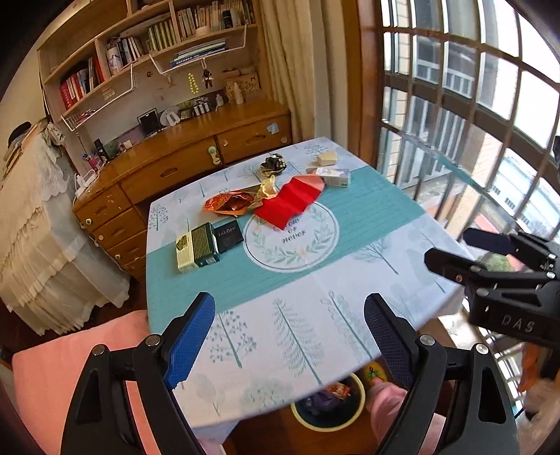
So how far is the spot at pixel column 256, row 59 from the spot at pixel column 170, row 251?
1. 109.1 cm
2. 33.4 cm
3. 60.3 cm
1.
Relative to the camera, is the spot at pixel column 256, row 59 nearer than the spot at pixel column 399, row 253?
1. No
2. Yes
1.
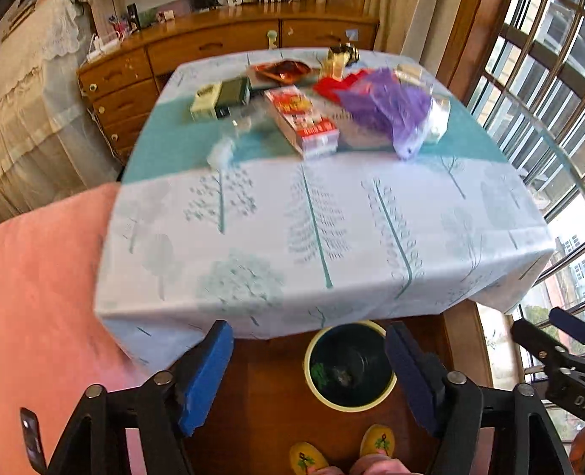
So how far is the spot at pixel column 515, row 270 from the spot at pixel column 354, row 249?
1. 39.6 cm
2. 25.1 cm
2.
